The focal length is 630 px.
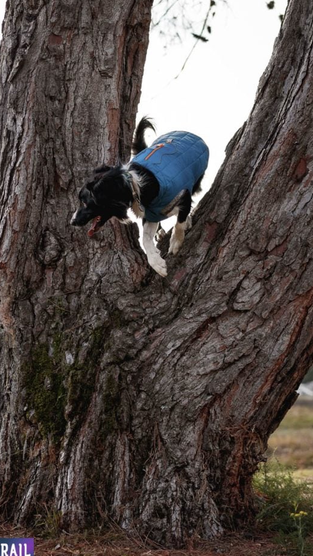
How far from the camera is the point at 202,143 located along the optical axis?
16.0ft

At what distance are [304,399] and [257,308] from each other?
22.7 m

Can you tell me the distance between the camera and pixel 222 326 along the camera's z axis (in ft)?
12.7

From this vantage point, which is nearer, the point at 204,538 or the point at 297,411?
the point at 204,538

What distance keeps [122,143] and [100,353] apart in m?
1.68

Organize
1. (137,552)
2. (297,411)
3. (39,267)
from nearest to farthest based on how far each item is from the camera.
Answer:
(137,552)
(39,267)
(297,411)

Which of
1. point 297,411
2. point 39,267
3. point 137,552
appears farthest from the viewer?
point 297,411

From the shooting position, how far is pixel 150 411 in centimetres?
390

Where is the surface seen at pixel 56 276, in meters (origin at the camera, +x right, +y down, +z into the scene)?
(-0.69, -0.01, 4.34)

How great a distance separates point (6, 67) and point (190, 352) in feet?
8.02

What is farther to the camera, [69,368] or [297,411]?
[297,411]

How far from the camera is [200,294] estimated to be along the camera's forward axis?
4009 millimetres

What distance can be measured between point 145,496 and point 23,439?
3.00 ft

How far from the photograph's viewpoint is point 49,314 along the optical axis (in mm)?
4281

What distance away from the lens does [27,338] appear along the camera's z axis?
4.25 metres

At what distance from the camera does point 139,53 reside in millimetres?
4838

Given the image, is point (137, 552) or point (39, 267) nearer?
point (137, 552)

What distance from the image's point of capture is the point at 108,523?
12.5ft

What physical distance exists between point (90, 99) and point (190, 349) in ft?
6.50

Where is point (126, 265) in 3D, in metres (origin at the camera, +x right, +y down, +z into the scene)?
(-0.21, -0.09, 4.33)

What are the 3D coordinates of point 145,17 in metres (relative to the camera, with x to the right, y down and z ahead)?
(-0.09, -1.98, 4.79)

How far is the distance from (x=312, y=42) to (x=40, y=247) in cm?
224

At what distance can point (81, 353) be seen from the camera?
160 inches
